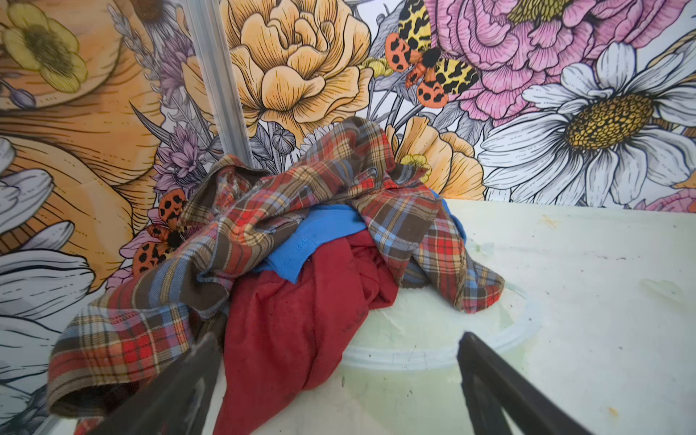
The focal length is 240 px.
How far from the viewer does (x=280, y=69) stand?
432 mm

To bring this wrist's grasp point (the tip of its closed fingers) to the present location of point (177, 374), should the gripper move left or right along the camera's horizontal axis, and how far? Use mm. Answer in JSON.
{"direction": "left", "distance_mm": 47}

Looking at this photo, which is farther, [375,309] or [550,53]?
[550,53]

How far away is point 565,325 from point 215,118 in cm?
57.1

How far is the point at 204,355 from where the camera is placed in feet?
0.273

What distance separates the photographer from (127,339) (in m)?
0.182

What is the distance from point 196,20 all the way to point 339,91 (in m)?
0.242

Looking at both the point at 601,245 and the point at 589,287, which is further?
the point at 601,245

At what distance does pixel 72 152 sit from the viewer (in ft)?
0.820

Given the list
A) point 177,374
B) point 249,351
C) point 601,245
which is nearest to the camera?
point 177,374

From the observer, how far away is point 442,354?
23.5 cm

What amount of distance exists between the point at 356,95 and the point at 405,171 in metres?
0.153

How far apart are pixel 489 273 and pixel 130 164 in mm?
458

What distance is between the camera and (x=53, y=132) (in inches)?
9.25

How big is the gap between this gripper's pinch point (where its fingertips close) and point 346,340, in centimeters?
12.4

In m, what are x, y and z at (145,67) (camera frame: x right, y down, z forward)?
(-0.254, -0.174, 0.319)

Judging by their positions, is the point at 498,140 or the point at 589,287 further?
the point at 498,140

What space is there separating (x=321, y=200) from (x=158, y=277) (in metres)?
0.177

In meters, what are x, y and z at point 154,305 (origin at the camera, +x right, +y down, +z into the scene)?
(-0.136, 0.066, 0.180)

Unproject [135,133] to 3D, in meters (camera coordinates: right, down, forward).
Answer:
(-0.260, -0.091, 0.312)

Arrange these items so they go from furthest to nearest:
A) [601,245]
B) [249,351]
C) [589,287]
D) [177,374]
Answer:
[601,245] → [589,287] → [249,351] → [177,374]

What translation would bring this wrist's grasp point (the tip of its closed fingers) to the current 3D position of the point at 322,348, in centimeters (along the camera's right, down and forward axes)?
(-1.3, 5.6, 10.7)

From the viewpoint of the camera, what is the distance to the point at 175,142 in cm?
37.4

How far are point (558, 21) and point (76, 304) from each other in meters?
0.677

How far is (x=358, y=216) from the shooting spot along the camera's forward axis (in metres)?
0.310

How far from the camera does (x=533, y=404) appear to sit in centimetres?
6.3

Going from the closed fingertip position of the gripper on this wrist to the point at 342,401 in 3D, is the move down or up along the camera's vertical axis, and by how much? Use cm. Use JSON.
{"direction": "down", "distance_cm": 10.2}
